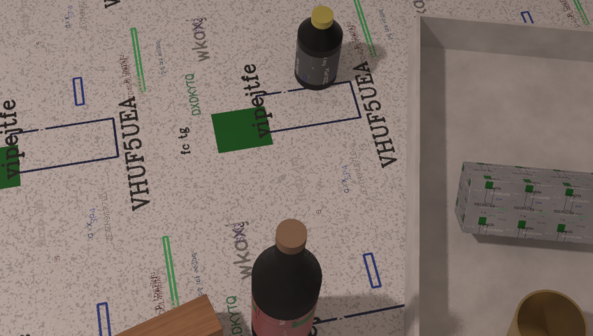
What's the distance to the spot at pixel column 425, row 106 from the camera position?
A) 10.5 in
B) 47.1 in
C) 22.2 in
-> B
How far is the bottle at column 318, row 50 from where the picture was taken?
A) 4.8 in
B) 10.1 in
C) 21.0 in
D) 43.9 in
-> D
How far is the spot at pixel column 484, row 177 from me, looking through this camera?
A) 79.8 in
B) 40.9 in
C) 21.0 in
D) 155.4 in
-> B
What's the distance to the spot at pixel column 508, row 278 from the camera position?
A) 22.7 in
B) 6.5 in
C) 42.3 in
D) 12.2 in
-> C
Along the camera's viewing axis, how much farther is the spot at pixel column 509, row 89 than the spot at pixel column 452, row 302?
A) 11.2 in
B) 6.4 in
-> B
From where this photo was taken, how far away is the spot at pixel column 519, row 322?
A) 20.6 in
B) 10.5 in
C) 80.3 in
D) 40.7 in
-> D
